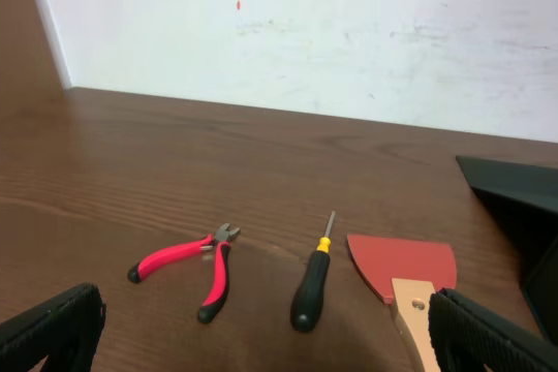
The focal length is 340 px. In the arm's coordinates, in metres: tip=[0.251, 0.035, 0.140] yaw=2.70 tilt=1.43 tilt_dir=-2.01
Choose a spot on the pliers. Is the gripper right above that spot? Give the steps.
Pliers: pixel (177, 252)
Where the gripper would land: below the image
Offset right in the image: about -0.079 m
Offset up in the image: about 0.161 m
Image right, in the arm's axes = (cos(yaw), sin(yaw)) = (cos(2.70), sin(2.70)) = (-0.904, 0.427)
Image up, in the arm's axes = (-sin(yaw), cos(yaw)) = (-0.427, -0.904)
Move = offset right * image right + offset up * image up = -0.079 * (-0.904, 0.427) + 0.161 * (-0.427, -0.904) = (0.003, -0.179) m
Target = tip + move = (0.251, 0.035) + (0.003, -0.179) = (0.254, -0.144) m
Distance to move = sqrt(0.003^2 + (-0.179)^2) = 0.179 m
Lined up (within 0.02 m)? 0.179 >= 0.02, so no
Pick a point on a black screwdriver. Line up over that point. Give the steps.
Black screwdriver: pixel (308, 300)
Where the gripper would land: below the image
Offset right in the image: about 0.036 m
Offset up in the image: about 0.108 m
Image right, in the arm's axes = (cos(yaw), sin(yaw)) = (cos(2.70), sin(2.70)) = (-0.904, 0.427)
Image up, in the arm's axes = (-sin(yaw), cos(yaw)) = (-0.427, -0.904)
Move = offset right * image right + offset up * image up = 0.036 * (-0.904, 0.427) + 0.108 * (-0.427, -0.904) = (-0.079, -0.082) m
Target = tip + move = (0.251, 0.035) + (-0.079, -0.082) = (0.172, -0.047) m
Distance to move = sqrt((-0.079)^2 + (-0.082)^2) = 0.114 m
Already lined up (within 0.02 m)? 0.114 >= 0.02, so no
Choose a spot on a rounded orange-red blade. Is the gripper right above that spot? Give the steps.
Rounded orange-red blade: pixel (388, 258)
Where the gripper would land: below the image
Offset right in the image: about 0.113 m
Offset up in the image: about 0.155 m
Image right, in the arm's axes = (cos(yaw), sin(yaw)) = (cos(2.70), sin(2.70)) = (-0.904, 0.427)
Image up, in the arm's axes = (-sin(yaw), cos(yaw)) = (-0.427, -0.904)
Move = offset right * image right + offset up * image up = 0.113 * (-0.904, 0.427) + 0.155 * (-0.427, -0.904) = (-0.168, -0.092) m
Target = tip + move = (0.251, 0.035) + (-0.168, -0.092) = (0.083, -0.057) m
Distance to move = sqrt((-0.168)^2 + (-0.092)^2) = 0.192 m
Lined up (within 0.02 m)? 0.192 >= 0.02, so no
